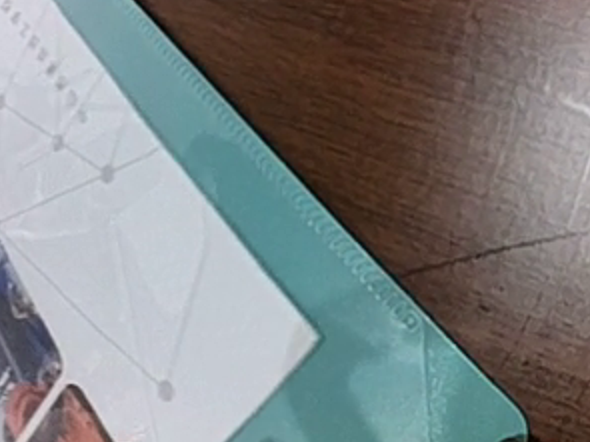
**Find the distance between the spot at pixel (451, 319) and the camera. In m, please. Format: JSON**
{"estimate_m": 0.106}

**For the log: distance between the spot at pixel (451, 319) and the spot at pixel (333, 373) in m? Format: JSON**
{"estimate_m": 0.024}

**In the actual world, the spot at pixel (211, 177) is how far from the spot at pixel (479, 129) in m? Format: JSON**
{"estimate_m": 0.054}

**What distance separates the spot at pixel (479, 129) from the camera in m? Format: JSON**
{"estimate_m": 0.105}

**Camera distance of the spot at pixel (193, 225) in m? Format: JSON**
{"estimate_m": 0.135}

**Hey, which is nearer the camera, the spot at pixel (109, 263) or the spot at pixel (333, 373)? Format: JSON**
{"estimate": "spot at pixel (333, 373)"}

**Between the spot at pixel (109, 263) and the spot at pixel (195, 27), how far is it in m? Format: JSON**
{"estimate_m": 0.055}

